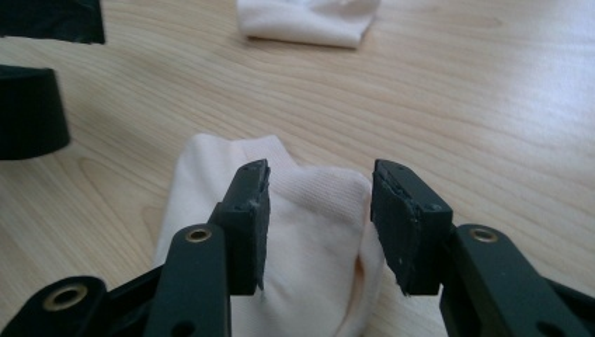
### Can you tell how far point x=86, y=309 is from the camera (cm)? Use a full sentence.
Along the camera's viewing axis, point x=86, y=309 is 5.0 centimetres out.

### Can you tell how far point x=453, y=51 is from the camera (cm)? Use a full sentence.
Along the camera's viewing axis, point x=453, y=51 is 18.7 centimetres out.

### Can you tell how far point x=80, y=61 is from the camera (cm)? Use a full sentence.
Along the camera's viewing axis, point x=80, y=61 is 22.9 centimetres out.

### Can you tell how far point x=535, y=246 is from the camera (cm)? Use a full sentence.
Along the camera's viewing axis, point x=535, y=246 is 11.6 centimetres out.

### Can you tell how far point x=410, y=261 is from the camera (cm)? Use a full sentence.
Along the camera's viewing axis, point x=410, y=261 is 7.4 centimetres out.

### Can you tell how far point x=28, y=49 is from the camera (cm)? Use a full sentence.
Along the camera's viewing axis, point x=28, y=49 is 24.7 centimetres out.

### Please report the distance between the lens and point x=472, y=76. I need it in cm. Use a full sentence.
The distance from the camera to point x=472, y=76 is 17.2 centimetres.

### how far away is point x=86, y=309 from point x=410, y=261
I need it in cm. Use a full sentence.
From point x=410, y=261 to point x=86, y=309 it is 6.7 centimetres.

